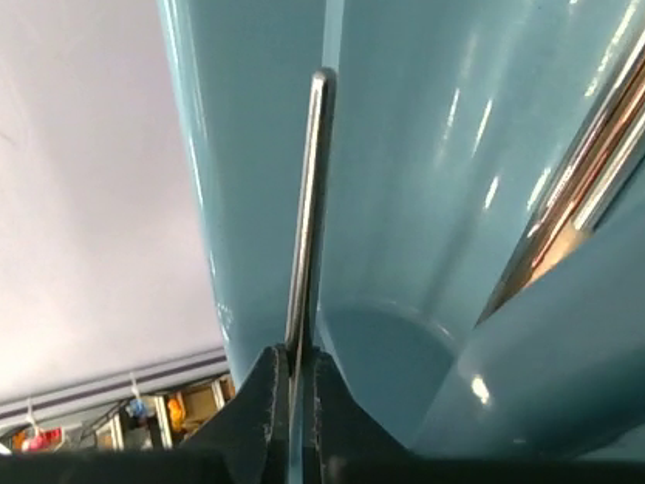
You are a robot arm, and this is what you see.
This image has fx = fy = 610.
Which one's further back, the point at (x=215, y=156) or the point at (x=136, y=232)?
The point at (x=136, y=232), it's more distant.
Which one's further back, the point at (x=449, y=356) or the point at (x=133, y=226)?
The point at (x=133, y=226), it's more distant.
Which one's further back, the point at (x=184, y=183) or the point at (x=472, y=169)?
The point at (x=184, y=183), it's more distant.
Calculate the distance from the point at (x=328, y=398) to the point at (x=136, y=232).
20 inches or so.
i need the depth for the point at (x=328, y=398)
4 inches.
